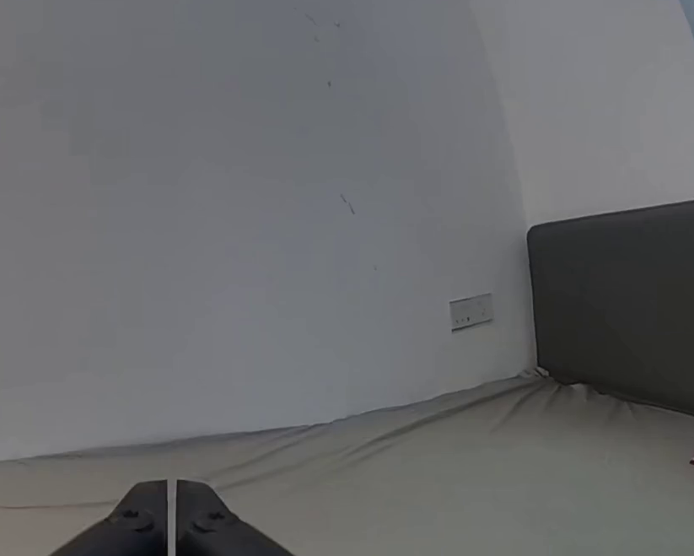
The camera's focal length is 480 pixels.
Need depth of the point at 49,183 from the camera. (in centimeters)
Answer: about 117.8 cm
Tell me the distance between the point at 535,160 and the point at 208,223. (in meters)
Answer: about 1.133 m
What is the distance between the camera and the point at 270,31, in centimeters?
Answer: about 141.3 cm
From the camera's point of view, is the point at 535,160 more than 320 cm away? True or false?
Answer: false
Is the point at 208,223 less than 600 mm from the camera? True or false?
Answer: false
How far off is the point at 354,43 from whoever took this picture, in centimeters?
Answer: about 150.8 cm
